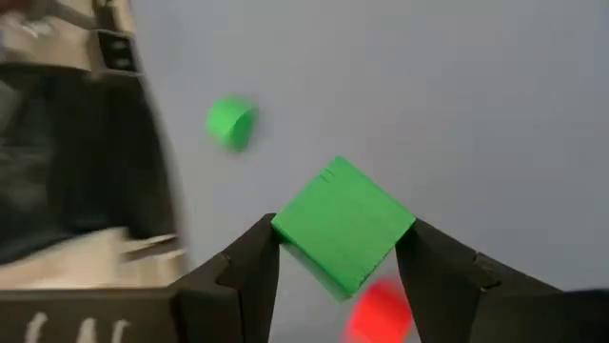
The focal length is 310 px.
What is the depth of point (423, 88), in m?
0.176
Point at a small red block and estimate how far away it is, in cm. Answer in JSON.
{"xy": [382, 310], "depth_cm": 17.9}
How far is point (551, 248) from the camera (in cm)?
14.8
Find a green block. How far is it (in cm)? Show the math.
Position in the image: (343, 227)
Edges: (304, 187), (380, 262)
Apparent size = sqrt((380 - 304)^2 + (262 - 187)^2) = 107 px
Real size ≈ 2.9 cm
Distance = focal length * real size / apparent size = 310 * 2.9 / 107 = 8.4 cm
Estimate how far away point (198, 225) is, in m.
0.313
